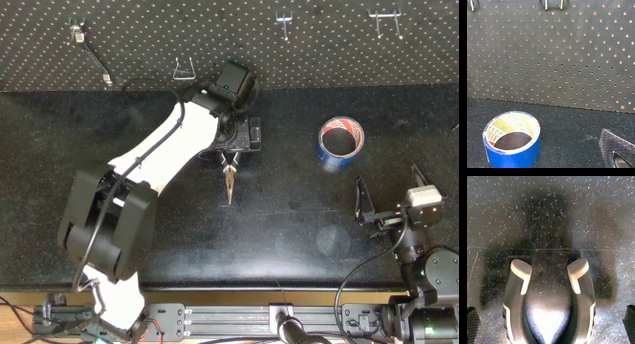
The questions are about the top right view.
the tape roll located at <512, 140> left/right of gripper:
left
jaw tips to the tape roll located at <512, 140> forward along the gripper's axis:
0.107 m
